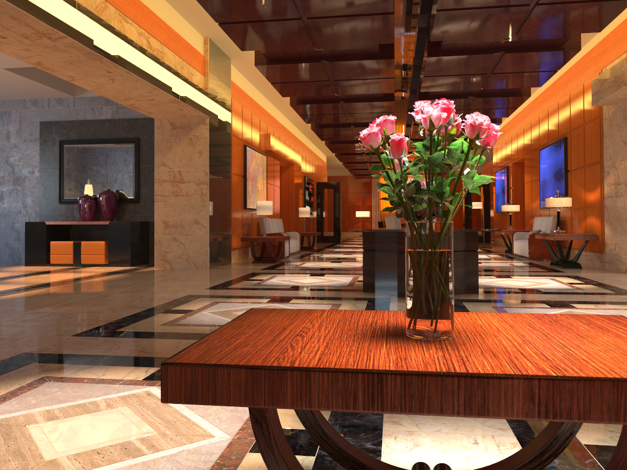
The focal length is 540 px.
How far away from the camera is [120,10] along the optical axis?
22.2ft

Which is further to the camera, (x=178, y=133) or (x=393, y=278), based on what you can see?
(x=178, y=133)

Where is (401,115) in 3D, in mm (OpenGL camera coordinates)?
(2761, 3058, -16928)

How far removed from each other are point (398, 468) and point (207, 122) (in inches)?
346

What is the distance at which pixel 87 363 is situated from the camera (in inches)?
125

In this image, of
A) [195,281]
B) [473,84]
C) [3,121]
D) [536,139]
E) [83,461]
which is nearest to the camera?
[83,461]

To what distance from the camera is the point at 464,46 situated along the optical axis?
7.90 metres

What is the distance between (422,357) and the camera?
3.77ft

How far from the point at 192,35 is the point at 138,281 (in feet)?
14.2

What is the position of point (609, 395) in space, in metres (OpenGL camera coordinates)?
(0.54, -0.33, -0.99)

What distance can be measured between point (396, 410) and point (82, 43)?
5.87 meters

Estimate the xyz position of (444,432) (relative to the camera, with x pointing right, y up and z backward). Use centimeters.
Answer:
(51, -86, -212)

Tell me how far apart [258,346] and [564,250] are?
11.8 metres

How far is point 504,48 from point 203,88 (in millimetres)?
5116

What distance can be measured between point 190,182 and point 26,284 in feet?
10.9

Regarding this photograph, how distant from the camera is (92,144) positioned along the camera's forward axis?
11208 mm

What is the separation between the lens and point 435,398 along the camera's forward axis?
103 centimetres

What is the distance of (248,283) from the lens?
292 inches

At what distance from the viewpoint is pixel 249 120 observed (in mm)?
12697

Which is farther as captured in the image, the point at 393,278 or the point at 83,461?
the point at 393,278

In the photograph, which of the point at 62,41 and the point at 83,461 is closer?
the point at 83,461

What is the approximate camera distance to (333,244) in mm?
20499

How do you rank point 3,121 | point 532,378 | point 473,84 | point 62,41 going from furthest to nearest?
1. point 3,121
2. point 473,84
3. point 62,41
4. point 532,378
